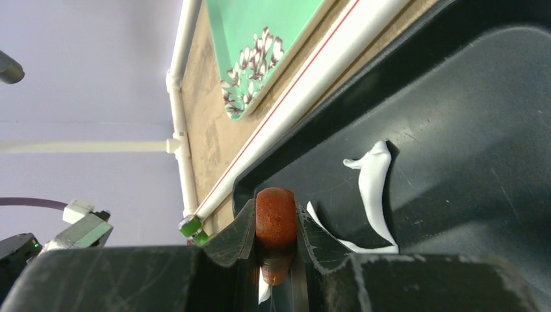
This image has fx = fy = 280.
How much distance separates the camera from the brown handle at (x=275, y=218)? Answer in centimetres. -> The depth is 9.9 cm.
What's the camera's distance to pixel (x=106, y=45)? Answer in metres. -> Maybe 0.597 m.
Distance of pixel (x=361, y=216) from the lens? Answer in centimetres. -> 19.8 cm.
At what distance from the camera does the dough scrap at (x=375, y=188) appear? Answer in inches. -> Looks like 7.0 in.
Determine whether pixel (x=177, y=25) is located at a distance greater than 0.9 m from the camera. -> No
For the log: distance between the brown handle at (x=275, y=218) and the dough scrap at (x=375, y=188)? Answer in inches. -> The distance is about 3.9 in.
